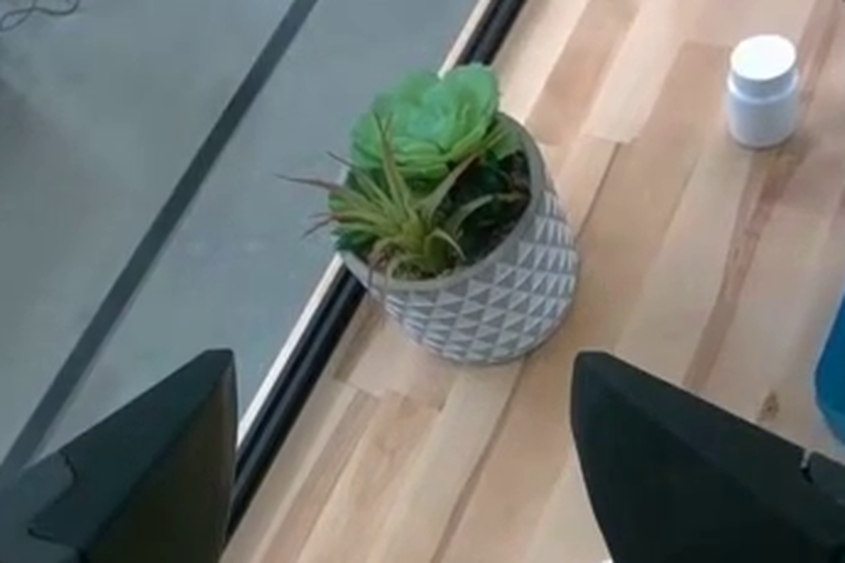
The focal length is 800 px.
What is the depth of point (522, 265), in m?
0.453
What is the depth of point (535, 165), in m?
0.451
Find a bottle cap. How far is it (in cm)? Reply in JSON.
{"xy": [765, 52], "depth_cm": 48.6}
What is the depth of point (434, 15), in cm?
194.9
